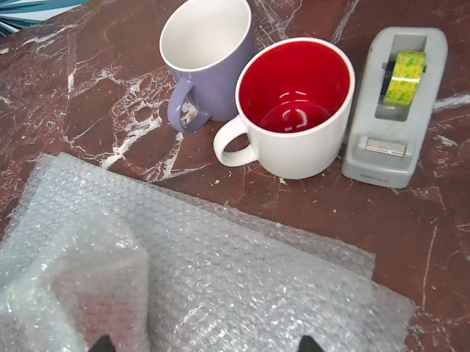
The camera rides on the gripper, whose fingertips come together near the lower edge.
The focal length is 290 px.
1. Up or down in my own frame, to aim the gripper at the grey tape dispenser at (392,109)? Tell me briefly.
Move up.
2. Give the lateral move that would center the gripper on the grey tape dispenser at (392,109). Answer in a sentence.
The lateral offset of the grey tape dispenser at (392,109) from the gripper fingertips is 15.1 centimetres to the right.
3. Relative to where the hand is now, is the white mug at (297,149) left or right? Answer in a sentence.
With respect to the fingers, the white mug at (297,149) is located on the right.
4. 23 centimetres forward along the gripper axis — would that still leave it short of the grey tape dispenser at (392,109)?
no
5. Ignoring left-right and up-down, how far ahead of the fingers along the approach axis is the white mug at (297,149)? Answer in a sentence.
Counting only the direction the gripper points, the white mug at (297,149) is ahead of the jaw tips by 14.6 centimetres.
